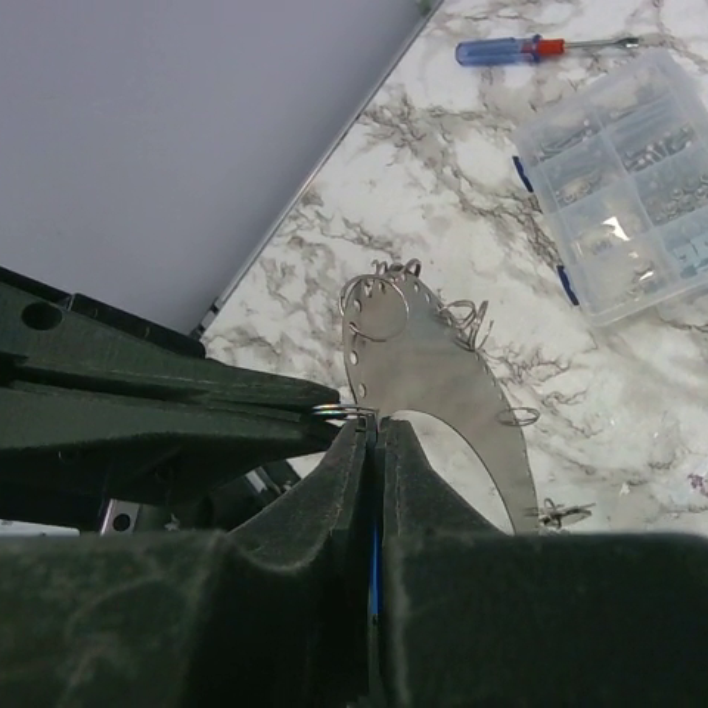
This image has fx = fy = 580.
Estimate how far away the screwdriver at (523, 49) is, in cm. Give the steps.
Real size ~ 18.4 cm
Edge pixels: (456, 54), (640, 42)
Size in pixels = sqrt((640 - 456)**2 + (54 - 42)**2) = 184 px
Depth = focal length * real size / size in pixels = 580 * 18.4 / 184 = 58.0 cm
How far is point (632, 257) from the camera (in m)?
0.414
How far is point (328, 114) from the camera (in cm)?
71.4
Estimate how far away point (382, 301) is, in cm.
20.1
